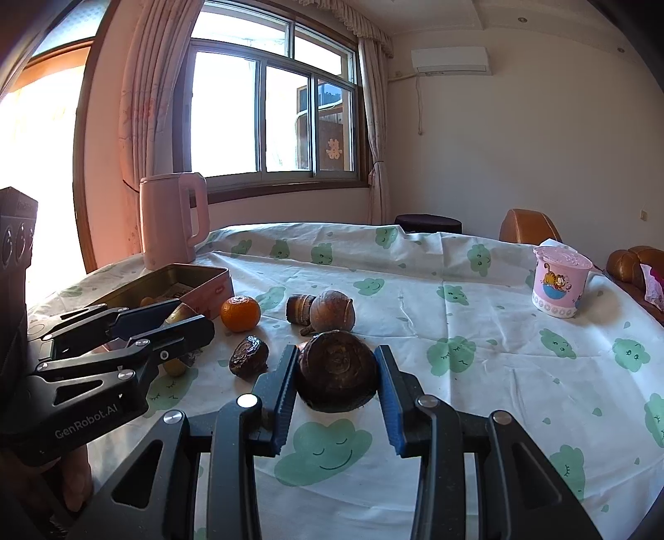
line length the dark round fruit at x=337, y=376 to point x=393, y=494 (m): 0.088
deeper of point x=408, y=444 and the dark round fruit at x=337, y=376: dark round fruit at x=337, y=376
larger camera distance point x=230, y=192 or point x=393, y=494: point x=230, y=192
distance between point x=402, y=388 and point x=230, y=192 (m): 1.474
point x=468, y=363 camera depth (m): 0.206
point x=218, y=82 ↔ point x=468, y=363 distance (m): 1.766
measured distance point x=534, y=167 to point x=408, y=444 (m): 2.594
depth reading for point x=218, y=82 (m): 1.049
